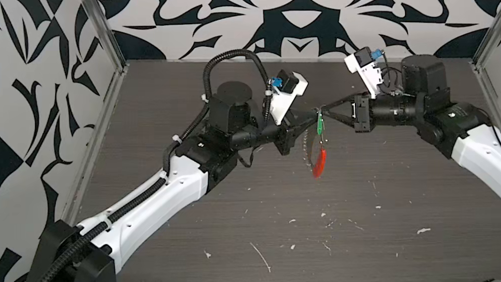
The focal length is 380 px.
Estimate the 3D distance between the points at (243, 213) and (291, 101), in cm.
38.6
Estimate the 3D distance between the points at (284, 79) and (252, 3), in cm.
55.6
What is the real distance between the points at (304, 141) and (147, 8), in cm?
63.2
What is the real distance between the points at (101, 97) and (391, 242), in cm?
94.8
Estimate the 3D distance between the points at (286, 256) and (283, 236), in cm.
4.4
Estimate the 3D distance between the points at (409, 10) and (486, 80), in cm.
37.3
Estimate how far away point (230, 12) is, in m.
1.139
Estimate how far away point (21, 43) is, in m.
0.827
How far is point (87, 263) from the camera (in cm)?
41.1
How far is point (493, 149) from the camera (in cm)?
52.9
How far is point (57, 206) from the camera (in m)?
0.943
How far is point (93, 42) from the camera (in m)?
1.143
